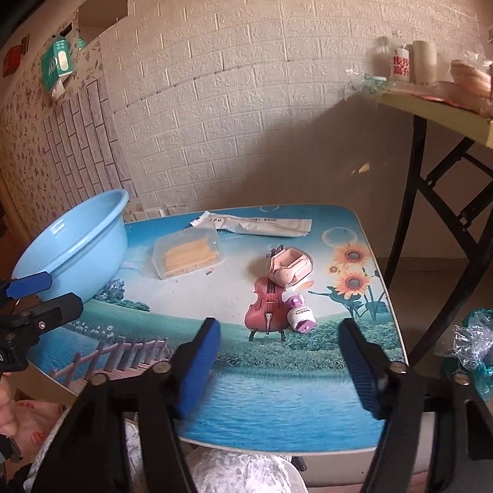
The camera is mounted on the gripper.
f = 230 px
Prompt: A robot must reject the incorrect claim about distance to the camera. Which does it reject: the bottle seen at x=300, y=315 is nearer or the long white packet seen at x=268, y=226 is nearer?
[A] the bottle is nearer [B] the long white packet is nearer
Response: B

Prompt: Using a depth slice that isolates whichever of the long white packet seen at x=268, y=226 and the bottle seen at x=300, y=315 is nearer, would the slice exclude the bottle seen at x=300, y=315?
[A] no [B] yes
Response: A

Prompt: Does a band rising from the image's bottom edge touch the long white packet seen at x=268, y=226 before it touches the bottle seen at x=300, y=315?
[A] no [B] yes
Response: A

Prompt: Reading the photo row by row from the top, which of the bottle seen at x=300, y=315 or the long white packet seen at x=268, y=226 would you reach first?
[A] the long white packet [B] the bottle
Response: A

